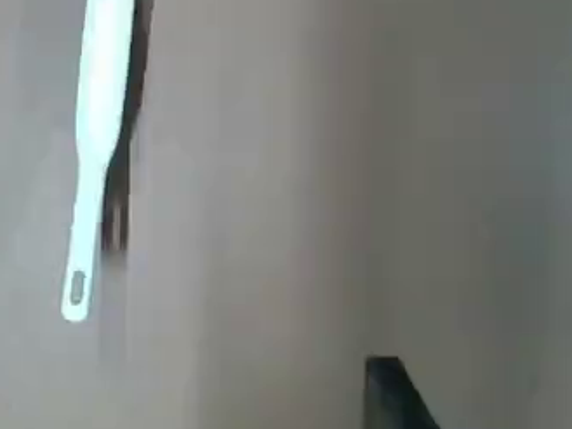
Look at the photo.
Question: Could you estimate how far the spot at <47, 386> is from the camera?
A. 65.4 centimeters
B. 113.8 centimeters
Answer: A.

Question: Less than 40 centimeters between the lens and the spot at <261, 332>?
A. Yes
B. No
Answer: B.

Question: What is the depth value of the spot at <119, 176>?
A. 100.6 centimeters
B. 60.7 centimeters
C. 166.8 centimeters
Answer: B.

